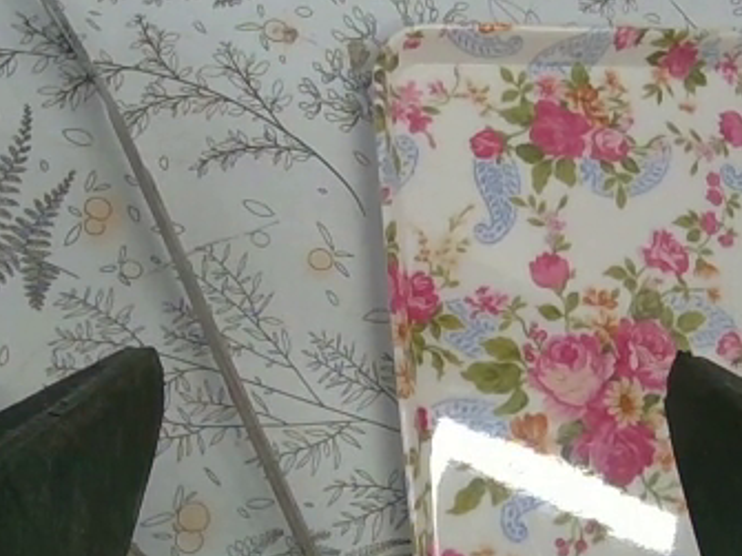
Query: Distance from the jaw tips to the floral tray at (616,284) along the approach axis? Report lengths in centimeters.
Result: 12.8
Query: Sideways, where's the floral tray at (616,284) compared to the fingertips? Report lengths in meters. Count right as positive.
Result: 0.075
